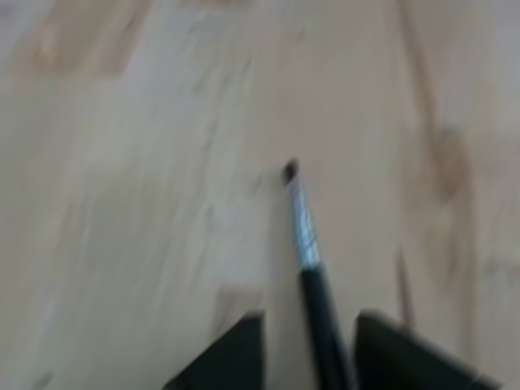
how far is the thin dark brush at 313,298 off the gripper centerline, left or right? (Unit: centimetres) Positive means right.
-0.2

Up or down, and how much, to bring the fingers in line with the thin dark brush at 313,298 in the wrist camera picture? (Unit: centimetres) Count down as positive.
-1.0

